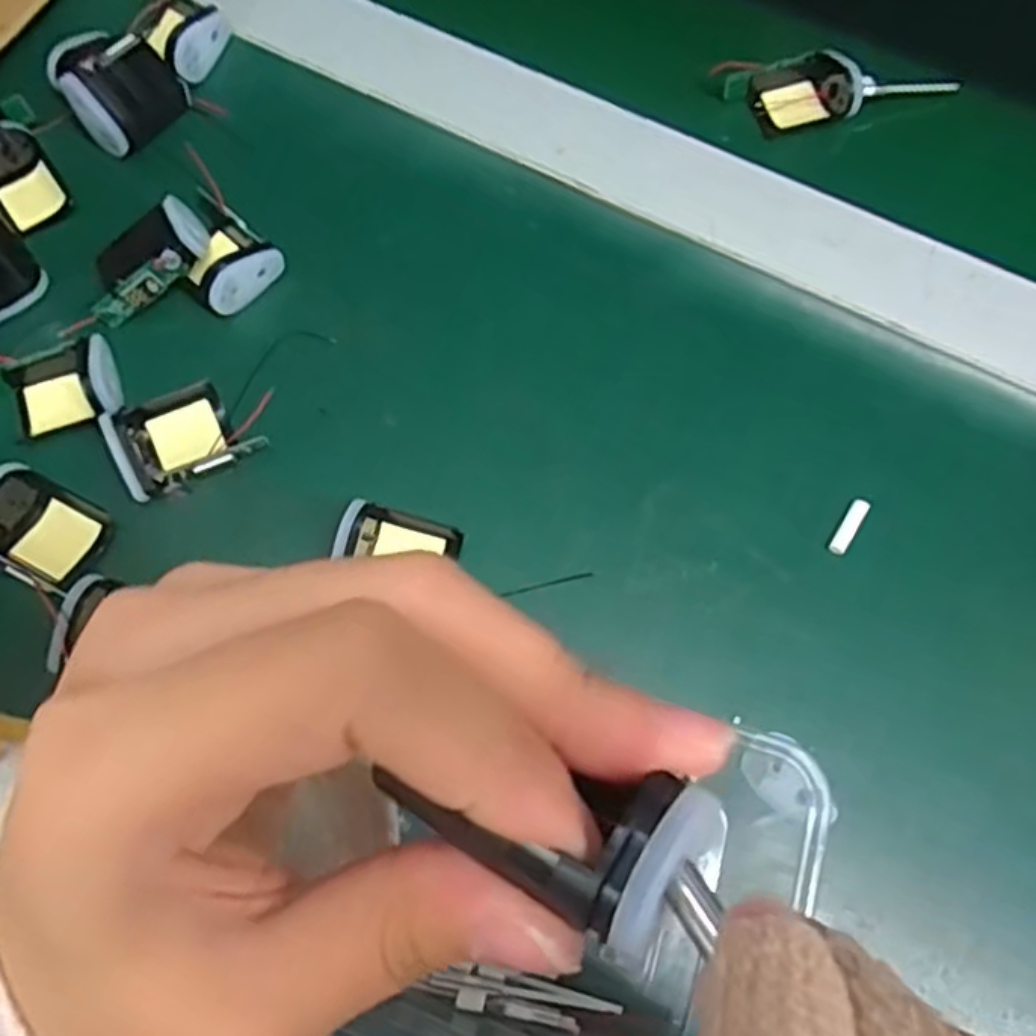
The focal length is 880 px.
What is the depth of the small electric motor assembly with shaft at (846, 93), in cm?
40.2
